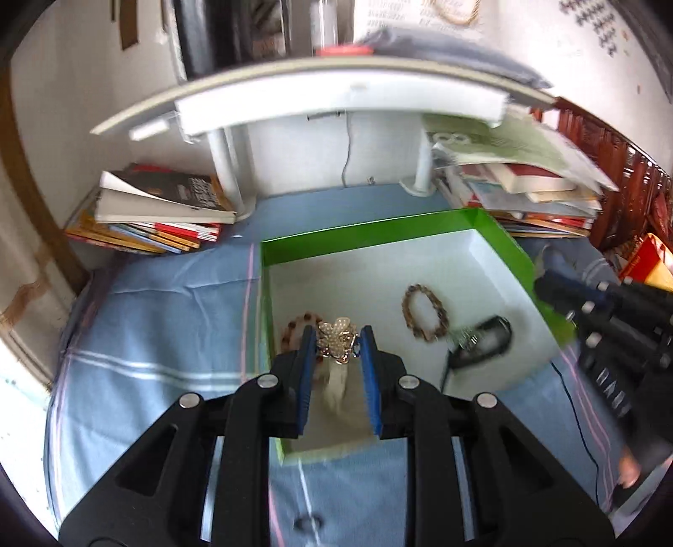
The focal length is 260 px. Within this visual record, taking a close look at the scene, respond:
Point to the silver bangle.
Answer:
(462, 338)

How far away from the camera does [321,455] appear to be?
123 millimetres

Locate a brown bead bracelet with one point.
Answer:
[425,312]

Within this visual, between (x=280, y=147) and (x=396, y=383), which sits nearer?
(x=396, y=383)

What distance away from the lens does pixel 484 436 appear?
4.8 cm

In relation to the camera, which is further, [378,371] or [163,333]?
[163,333]

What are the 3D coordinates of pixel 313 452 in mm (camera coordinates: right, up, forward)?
(-13, -110, 124)

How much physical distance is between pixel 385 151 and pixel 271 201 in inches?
9.56

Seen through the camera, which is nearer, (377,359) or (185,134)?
(377,359)

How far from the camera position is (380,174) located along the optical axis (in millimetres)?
506

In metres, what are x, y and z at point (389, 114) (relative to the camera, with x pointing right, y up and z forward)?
(0.099, 0.282, 0.411)

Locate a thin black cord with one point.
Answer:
(574, 409)

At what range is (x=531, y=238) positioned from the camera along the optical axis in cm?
33.4

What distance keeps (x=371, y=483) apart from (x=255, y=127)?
0.51m

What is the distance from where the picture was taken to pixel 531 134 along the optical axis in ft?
0.85

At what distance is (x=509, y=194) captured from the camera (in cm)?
28.9

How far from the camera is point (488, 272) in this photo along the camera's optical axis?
30.2 cm

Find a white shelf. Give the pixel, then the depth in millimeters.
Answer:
[337, 97], 141 millimeters

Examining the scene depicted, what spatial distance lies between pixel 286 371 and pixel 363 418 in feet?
0.48

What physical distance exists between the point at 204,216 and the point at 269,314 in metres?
0.21

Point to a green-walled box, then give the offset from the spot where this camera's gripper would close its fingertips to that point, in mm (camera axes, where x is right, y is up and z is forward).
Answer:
(370, 234), offset (38, 71, 149)

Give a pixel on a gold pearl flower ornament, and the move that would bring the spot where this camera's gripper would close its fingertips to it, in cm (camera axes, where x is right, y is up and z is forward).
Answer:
(337, 339), offset (0.1, -0.1, -0.5)

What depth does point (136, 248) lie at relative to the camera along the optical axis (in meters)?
0.34
